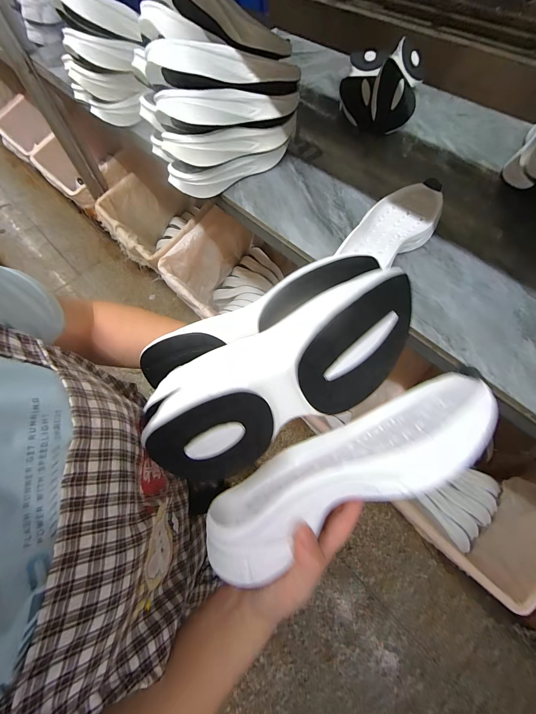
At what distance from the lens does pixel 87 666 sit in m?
0.174

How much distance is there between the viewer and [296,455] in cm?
30.7

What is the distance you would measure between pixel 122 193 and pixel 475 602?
2080mm

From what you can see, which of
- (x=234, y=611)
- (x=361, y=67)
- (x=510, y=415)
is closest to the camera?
(x=234, y=611)

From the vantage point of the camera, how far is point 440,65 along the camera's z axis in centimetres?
113.8

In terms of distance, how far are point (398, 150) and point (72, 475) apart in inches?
32.39

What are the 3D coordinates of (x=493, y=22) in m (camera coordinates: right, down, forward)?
(0.939, -1.395, 1.237)

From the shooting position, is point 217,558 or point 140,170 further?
point 140,170

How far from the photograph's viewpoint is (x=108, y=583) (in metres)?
0.189

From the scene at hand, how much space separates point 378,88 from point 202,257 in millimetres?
767

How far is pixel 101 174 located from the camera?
1.320m

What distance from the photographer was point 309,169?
62.1 centimetres

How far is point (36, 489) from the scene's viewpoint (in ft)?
0.620

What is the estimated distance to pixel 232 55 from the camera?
0.469 metres

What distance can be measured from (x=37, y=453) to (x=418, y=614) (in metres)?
1.321

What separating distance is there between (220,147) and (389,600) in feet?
4.638

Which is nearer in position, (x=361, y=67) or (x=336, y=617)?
(x=361, y=67)

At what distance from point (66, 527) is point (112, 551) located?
0.123ft

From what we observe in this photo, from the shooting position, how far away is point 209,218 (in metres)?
1.129

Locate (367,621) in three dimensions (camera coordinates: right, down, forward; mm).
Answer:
(336, 893, 999)

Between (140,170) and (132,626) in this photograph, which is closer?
(132,626)

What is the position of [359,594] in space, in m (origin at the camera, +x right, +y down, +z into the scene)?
(0.319, 0.825, 1.031)

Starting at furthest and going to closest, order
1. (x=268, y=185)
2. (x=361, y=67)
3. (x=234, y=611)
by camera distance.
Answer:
(x=361, y=67), (x=268, y=185), (x=234, y=611)
